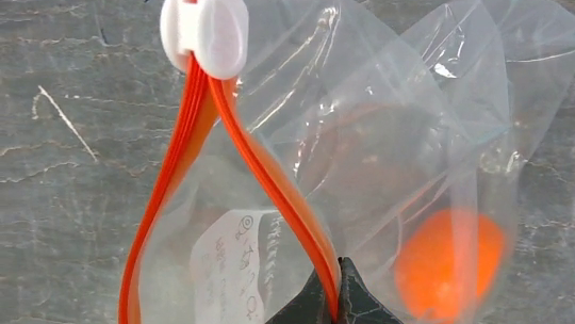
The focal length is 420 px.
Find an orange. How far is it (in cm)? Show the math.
Pixel: (443, 280)
Endpoints: (420, 319), (474, 212)
Span in pixels = sqrt((474 - 420)^2 + (319 - 212)^2) = 120 px
True span: about 9.3 cm
Distance from the camera = focal length * true span / span in pixels = 420 * 9.3 / 120 = 32.6 cm
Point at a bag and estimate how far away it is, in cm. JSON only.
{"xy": [403, 136], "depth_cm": 31.2}
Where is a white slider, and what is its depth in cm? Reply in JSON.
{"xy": [209, 28], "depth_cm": 9.0}
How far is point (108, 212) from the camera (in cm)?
31.7
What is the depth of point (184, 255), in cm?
33.0
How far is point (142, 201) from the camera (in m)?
0.318
